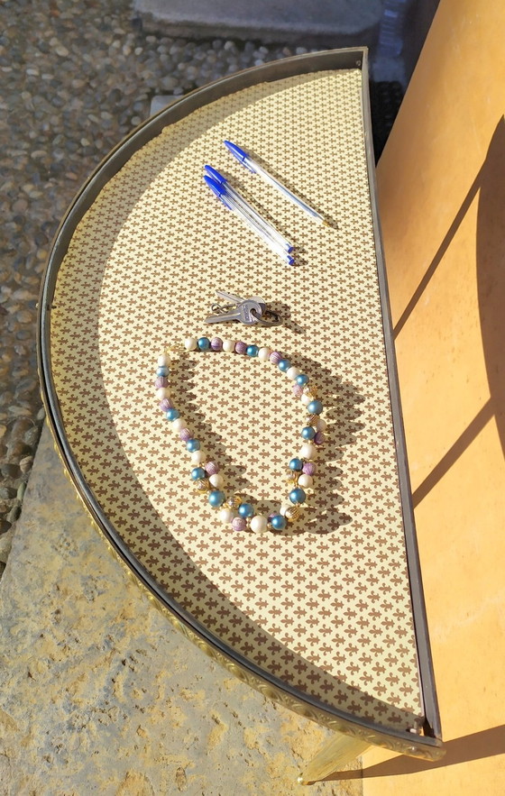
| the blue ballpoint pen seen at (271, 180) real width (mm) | 10 |
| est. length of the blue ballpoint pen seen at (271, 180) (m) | 0.15 |
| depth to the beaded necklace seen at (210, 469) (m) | 0.86 |
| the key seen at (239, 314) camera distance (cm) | 96 |
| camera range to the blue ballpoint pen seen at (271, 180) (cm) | 107 |
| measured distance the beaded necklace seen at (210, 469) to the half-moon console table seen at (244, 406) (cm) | 8 |
